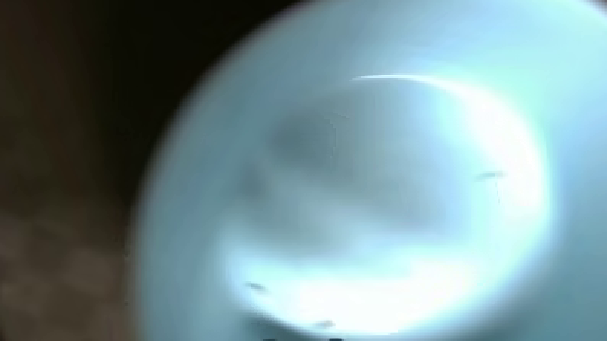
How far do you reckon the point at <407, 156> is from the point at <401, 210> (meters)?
Approximately 0.015 meters
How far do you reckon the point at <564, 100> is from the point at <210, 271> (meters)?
Approximately 0.105 meters
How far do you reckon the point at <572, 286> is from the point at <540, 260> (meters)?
Approximately 0.011 meters
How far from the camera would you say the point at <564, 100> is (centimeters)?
Approximately 13.0 centimeters
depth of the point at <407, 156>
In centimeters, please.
Approximately 13.4 centimeters
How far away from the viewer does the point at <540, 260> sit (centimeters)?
Approximately 14.1 centimeters
